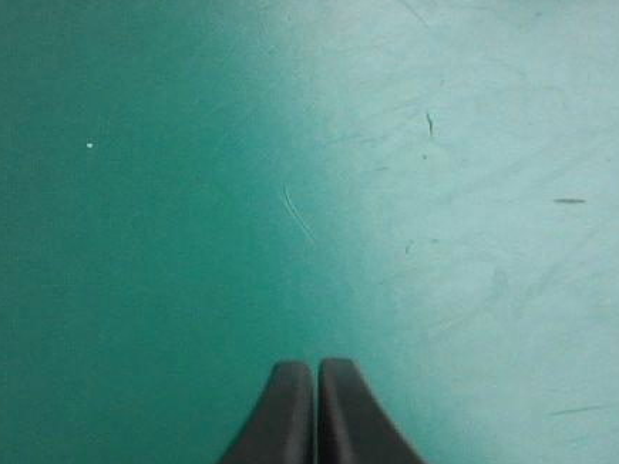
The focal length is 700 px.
**Okay, pixel <481, 456> versus pixel <278, 386>: which one's closer to the camera?
A. pixel <481, 456>
B. pixel <278, 386>**
B

**depth from camera for pixel <86, 51>
A. 0.267 m
B. 0.152 m**
A

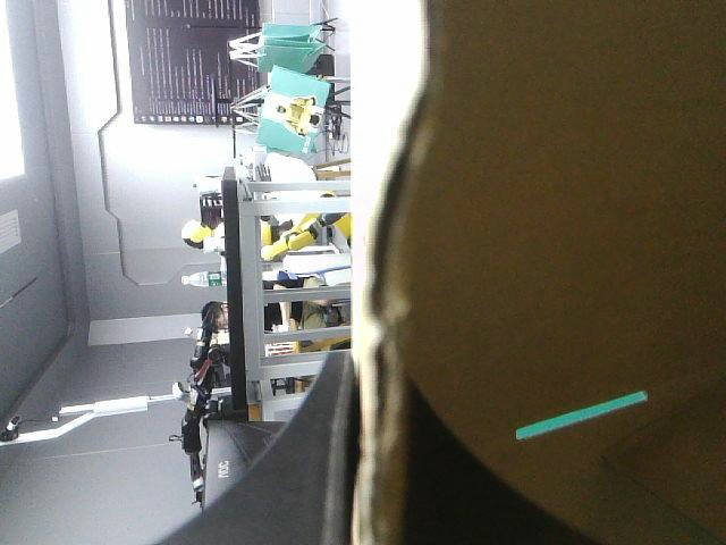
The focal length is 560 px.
**Okay, pixel <74, 52> versus pixel <170, 308>: which one's closer to the camera?
A. pixel <170, 308>
B. pixel <74, 52>**
B

**depth from camera for pixel <170, 66>
A. 4.968 m
B. 3.531 m**
A

